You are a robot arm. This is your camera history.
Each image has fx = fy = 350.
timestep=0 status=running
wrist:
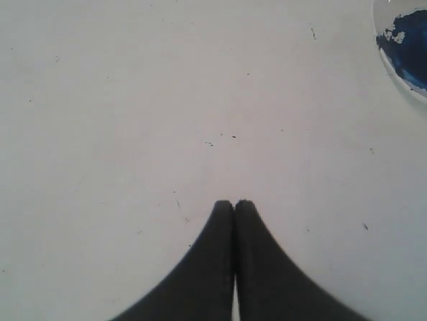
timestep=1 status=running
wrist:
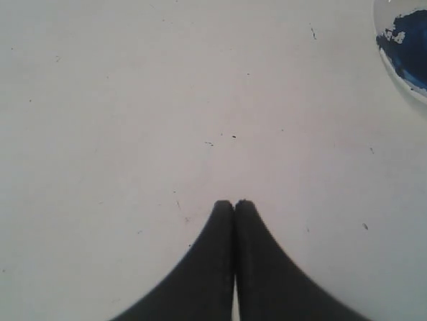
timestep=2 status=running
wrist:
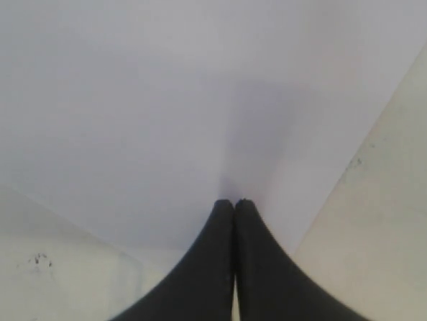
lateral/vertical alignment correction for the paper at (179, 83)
19 mm left / 44 mm up.

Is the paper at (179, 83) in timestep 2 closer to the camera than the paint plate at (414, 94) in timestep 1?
Yes.

